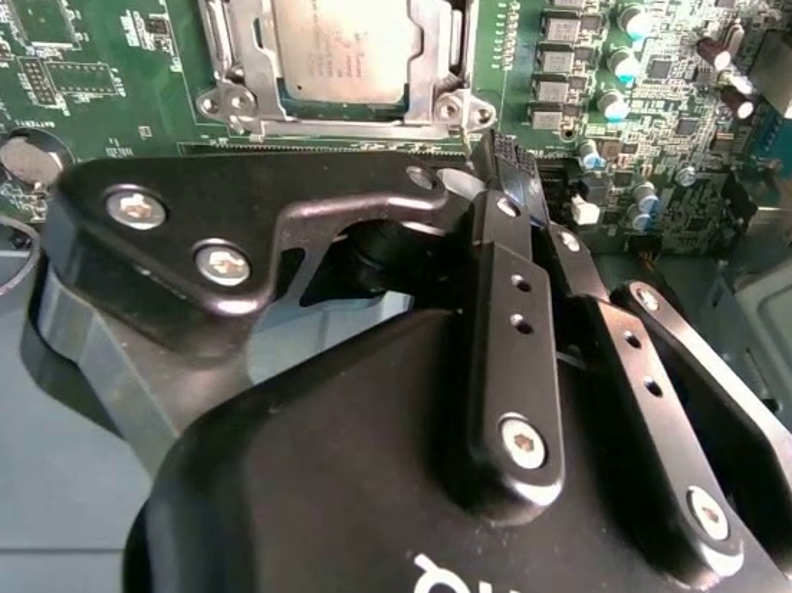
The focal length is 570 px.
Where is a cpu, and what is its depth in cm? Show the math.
Position in the image: (341, 33)
Opposite edges: (276, 32), (420, 32)
Apparent size = 420 − 276 = 144 px
Real size ≈ 4.4 cm
Distance = focal length × real size ÷ apparent size = 570 × 4.4 ÷ 144 = 17.4 cm
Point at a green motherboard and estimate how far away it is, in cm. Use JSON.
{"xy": [86, 56], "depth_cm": 18.5}
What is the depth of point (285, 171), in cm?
9.7
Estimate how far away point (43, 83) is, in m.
0.190
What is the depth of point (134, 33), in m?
0.180
